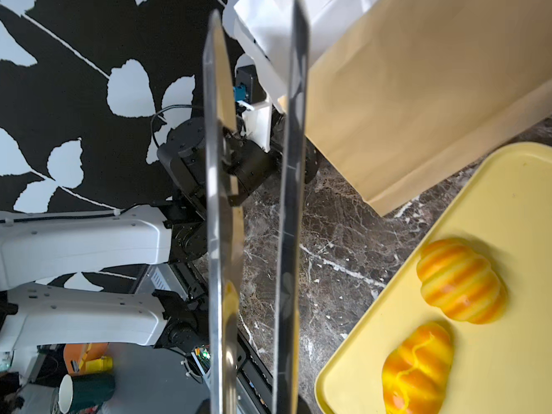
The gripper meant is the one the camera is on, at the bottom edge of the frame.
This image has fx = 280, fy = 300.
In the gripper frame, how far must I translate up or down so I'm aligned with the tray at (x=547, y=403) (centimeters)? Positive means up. -15.2
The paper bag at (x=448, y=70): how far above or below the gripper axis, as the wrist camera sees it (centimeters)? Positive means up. +10.7
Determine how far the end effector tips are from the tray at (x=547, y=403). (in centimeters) 34.0
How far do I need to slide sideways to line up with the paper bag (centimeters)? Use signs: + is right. +15.1
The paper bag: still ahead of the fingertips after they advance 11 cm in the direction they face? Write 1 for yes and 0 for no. 1
